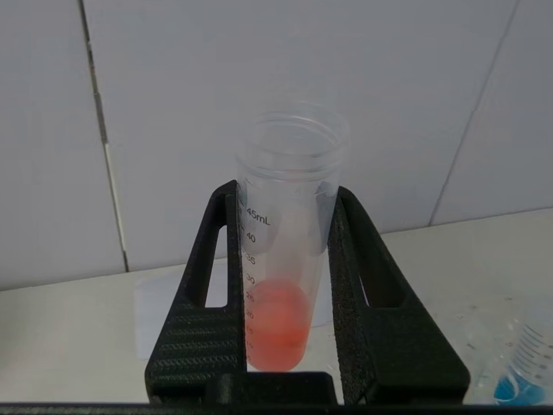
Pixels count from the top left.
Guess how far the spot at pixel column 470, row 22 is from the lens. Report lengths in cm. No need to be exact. 37 cm.
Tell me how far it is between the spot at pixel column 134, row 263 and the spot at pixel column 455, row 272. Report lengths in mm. 373 mm.
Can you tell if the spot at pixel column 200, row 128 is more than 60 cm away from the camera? No.
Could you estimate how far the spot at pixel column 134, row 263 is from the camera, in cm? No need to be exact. 40 cm.
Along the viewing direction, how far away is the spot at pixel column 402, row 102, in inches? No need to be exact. 16 in.
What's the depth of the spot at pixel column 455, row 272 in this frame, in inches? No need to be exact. 18 in.
